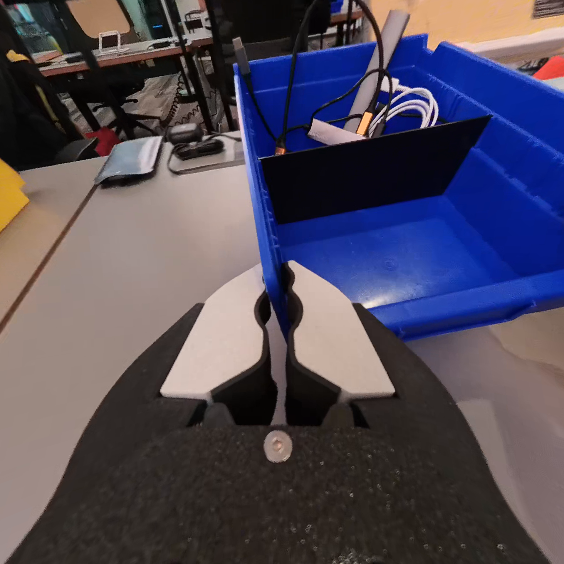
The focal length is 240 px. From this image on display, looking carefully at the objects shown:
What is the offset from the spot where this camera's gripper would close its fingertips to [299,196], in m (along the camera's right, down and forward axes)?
(0.019, -0.071, 0.083)

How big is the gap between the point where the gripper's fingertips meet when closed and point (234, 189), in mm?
315

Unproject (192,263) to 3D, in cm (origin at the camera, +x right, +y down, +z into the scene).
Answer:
(-11.5, -2.3, 30.5)

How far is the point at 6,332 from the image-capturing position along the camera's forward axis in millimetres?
269

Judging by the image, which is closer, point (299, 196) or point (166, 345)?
point (166, 345)

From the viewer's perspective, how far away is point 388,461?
0.05 meters

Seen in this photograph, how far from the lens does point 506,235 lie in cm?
19.6

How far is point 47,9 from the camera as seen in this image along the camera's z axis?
3.08 meters

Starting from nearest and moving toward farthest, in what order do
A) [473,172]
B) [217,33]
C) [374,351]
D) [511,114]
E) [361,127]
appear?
[374,351], [511,114], [473,172], [361,127], [217,33]

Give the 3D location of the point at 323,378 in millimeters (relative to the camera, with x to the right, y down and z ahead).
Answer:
(12, 27, 67)

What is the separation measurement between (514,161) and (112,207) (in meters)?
0.53

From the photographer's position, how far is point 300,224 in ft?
0.82

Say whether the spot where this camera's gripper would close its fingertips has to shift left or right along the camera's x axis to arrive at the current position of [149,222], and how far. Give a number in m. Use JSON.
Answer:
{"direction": "left", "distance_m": 0.207}

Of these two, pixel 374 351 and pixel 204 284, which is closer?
pixel 374 351

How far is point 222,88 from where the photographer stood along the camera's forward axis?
1.49 m

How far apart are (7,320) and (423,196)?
1.628 feet

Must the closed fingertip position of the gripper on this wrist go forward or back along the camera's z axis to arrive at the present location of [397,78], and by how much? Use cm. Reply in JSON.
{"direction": "forward", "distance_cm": 13.1}

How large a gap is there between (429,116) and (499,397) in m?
0.26

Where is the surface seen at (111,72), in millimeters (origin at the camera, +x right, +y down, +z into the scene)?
(-1288, -1582, 1791)

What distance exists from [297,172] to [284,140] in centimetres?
10.3

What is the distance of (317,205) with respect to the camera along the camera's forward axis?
237mm

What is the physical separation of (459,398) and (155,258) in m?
0.36

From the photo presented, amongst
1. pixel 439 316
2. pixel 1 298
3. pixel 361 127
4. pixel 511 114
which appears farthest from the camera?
pixel 1 298

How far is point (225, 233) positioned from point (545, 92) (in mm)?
319

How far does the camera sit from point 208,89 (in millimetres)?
2233

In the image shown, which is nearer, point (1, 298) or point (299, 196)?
point (299, 196)

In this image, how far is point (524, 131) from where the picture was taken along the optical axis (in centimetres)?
17.6
